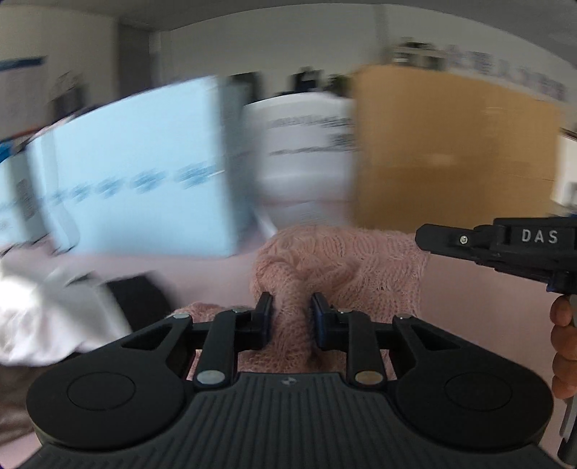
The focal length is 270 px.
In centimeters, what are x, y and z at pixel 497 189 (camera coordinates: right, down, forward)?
(34.7, -7.5, 34.8)

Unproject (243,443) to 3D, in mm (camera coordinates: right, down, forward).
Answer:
(-9, 40, 40)

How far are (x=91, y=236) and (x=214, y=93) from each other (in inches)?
13.71

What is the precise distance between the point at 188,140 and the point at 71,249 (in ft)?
1.220

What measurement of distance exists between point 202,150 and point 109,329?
9.98 inches

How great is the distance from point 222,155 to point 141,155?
4.93 inches

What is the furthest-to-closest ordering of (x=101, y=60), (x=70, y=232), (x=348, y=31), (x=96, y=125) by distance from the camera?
(x=348, y=31) > (x=101, y=60) > (x=70, y=232) > (x=96, y=125)

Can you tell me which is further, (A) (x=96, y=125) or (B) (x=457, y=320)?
(A) (x=96, y=125)

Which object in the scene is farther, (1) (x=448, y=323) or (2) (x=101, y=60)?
(2) (x=101, y=60)

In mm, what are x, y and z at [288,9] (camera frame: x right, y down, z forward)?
(-25, -3156, 2806)

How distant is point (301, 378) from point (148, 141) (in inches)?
15.11

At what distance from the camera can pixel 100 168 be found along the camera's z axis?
1.155 ft

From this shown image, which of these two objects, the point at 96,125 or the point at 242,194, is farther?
the point at 242,194

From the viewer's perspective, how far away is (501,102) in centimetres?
28.5

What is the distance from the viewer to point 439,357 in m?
0.063

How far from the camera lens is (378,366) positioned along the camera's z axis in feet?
0.214

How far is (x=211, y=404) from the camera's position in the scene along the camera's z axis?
0.050 m

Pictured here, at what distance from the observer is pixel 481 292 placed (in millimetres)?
298

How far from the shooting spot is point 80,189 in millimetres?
369

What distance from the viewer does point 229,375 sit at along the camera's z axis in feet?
0.204

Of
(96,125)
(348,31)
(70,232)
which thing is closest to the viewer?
(96,125)

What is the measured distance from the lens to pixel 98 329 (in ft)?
0.688

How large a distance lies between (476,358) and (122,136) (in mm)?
449
